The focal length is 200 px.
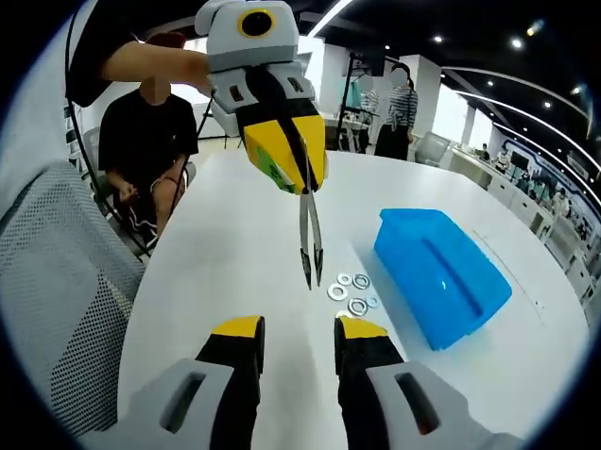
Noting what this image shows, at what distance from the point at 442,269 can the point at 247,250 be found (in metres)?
0.252

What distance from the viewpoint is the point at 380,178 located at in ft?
1.513

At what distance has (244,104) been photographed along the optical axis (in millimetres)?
108

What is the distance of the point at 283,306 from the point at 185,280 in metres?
0.101

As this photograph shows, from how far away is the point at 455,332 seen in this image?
10.5cm

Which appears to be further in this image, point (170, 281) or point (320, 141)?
point (170, 281)

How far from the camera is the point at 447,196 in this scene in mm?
444

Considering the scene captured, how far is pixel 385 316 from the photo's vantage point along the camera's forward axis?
16.0cm

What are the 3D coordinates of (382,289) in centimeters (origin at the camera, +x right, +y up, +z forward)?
(8.5, -6.7, 18.8)

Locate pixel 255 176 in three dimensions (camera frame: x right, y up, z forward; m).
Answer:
(-0.091, 0.097, 0.389)

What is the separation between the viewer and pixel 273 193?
0.333m

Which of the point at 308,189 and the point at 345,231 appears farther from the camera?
the point at 345,231

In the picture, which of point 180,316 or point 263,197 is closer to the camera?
point 180,316

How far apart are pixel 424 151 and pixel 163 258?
2.824m

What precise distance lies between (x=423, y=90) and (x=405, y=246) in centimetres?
441.9

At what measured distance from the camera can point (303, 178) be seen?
0.105 meters

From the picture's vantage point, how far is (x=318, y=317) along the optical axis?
15.8 centimetres

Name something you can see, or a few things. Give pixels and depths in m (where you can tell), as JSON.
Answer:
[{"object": "washers", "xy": [342, 291], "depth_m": 0.182}, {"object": "container", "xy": [443, 273], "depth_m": 0.207}, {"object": "mesh chair", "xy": [54, 280]}, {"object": "tweezers", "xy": [304, 223], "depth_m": 0.120}]
